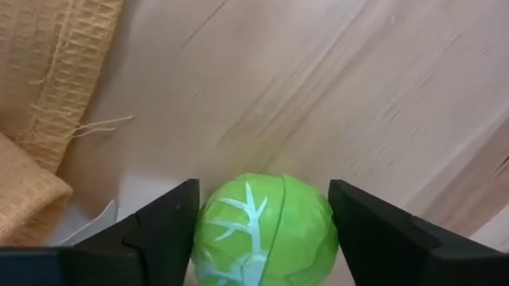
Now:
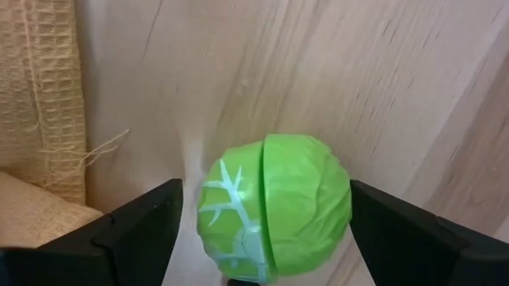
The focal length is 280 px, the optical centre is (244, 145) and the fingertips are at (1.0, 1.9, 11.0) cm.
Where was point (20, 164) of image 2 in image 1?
[2, 112]
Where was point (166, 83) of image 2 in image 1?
[187, 87]
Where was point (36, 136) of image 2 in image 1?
[36, 90]
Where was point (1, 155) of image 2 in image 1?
out of view
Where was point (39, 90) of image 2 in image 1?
[61, 48]
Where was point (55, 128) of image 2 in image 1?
[59, 90]
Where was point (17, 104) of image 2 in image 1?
[32, 54]
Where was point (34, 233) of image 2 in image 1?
out of view
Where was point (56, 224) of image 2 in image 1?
[25, 188]
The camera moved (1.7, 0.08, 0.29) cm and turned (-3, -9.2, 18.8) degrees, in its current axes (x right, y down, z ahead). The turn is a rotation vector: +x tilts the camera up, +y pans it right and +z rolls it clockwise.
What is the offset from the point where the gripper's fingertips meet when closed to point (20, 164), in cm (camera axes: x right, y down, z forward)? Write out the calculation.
Same point in image 1: (2, 112)
Lens distortion: small
With the camera's turn undone = (2, 112) rotated by (3, 9.2, -18.8) degrees = (71, 166)
Shift in x = 71 - 20 = 51 px
Pixels from centre = 71 - 244 = -173 px
Depth = (focal length * move right - pixels from centre * move ahead) / shift = (280 * 1.7 - (-173) * 0.29) / 51 = (476 - (-50.17)) / 51 = 526.17 / 51 = 10.3 cm
Right of the camera ~ -8.4 cm
Down from the camera ~ 0.7 cm
Offset = (right, down, depth) - fingertips = (-8.4, 0.7, 10.3) - (1.0, 1.9, 11.0) = (-9.4, -1.2, -0.7) cm
Between the fingers? no
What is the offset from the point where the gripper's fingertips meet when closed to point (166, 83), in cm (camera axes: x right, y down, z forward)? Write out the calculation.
Same point in image 1: (187, 87)
Lens distortion: small
With the camera's turn undone = (187, 87) rotated by (3, 9.2, -18.8) degrees = (214, 87)
Shift in x = 214 - 166 = 48 px
Pixels from centre = 214 - 244 = -30 px
Depth = (focal length * move right - pixels from centre * move ahead) / shift = (280 * 1.7 - (-30) * 0.29) / 48 = (476 - (-8.7)) / 48 = 484.7 / 48 = 10.1 cm
Right of the camera = (x - centre x) * depth / focal length = (166 - 244) * 10.1 / 280 = -2.8 cm
Down from the camera = (y - centre y) * depth / focal length = (83 - 145) * 10.1 / 280 = -2.2 cm
Offset = (right, down, depth) - fingertips = (-2.8, -2.2, 10.1) - (1.0, 1.9, 11.0) = (-3.8, -4.1, -0.9) cm
Between the fingers? no
